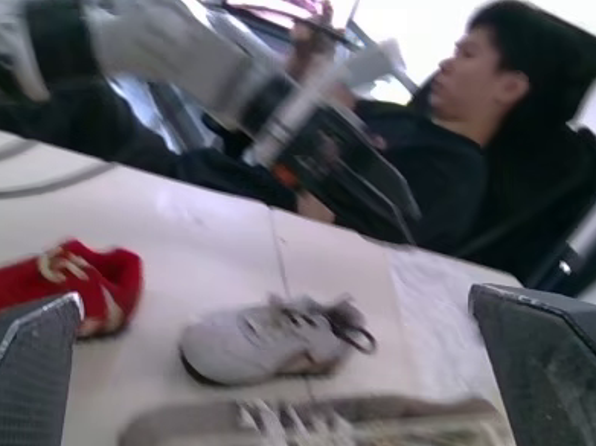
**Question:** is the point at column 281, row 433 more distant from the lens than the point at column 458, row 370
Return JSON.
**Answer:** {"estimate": false}

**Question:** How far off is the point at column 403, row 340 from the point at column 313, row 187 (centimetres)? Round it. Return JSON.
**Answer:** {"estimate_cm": 31}

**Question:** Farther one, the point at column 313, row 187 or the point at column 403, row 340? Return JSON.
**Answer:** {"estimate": "point at column 403, row 340"}

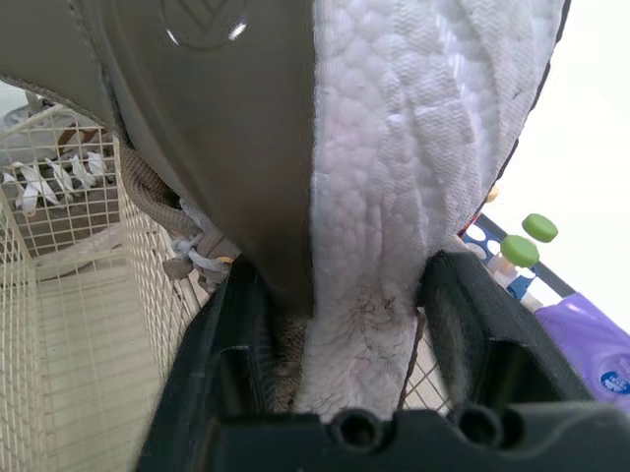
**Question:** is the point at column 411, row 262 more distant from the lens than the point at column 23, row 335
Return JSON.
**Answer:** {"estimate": false}

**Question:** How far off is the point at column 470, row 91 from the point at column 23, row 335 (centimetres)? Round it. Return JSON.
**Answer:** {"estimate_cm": 36}

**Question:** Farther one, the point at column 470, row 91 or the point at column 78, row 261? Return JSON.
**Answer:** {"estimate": "point at column 78, row 261"}

